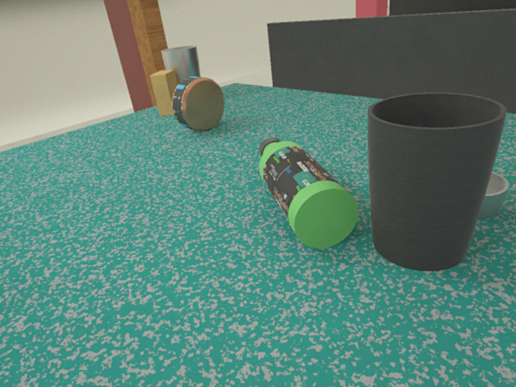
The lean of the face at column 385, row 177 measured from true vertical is 3°.
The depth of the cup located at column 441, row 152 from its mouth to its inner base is 10.5 cm.
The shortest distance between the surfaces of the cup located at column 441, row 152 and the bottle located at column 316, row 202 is 0.9 cm.
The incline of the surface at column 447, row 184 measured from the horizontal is 87°.
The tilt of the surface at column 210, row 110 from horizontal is 90°.
